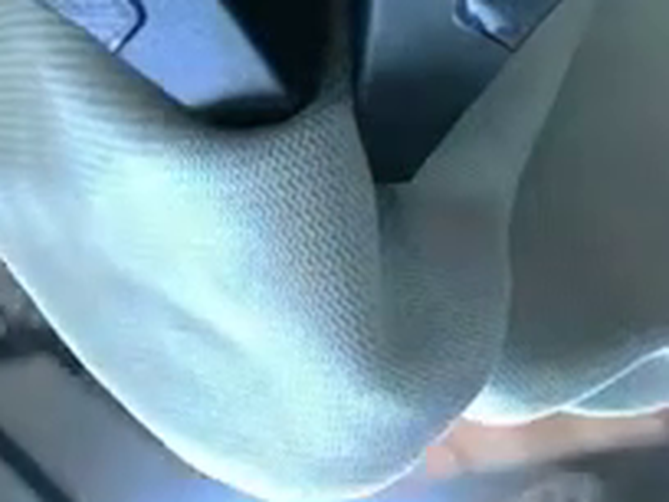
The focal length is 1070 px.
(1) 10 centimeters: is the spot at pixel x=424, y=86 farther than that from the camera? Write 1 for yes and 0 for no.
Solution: 0
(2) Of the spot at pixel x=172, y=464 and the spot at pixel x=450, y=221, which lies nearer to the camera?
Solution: the spot at pixel x=450, y=221
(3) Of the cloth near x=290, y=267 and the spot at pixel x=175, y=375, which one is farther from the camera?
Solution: the spot at pixel x=175, y=375
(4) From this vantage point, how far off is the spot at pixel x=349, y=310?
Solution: 10.2 centimeters
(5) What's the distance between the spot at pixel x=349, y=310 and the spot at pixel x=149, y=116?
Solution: 2.6 centimeters
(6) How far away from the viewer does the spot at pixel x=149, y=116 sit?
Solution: 9.4 centimeters
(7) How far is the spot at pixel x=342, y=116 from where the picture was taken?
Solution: 9.4 centimeters
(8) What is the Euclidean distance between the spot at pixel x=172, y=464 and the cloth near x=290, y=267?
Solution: 213.3 centimeters
